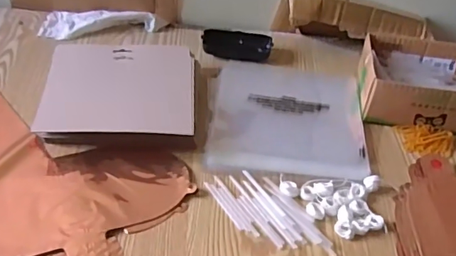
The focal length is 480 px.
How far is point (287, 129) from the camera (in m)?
0.66
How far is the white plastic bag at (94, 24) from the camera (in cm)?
77.7
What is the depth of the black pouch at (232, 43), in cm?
76.2
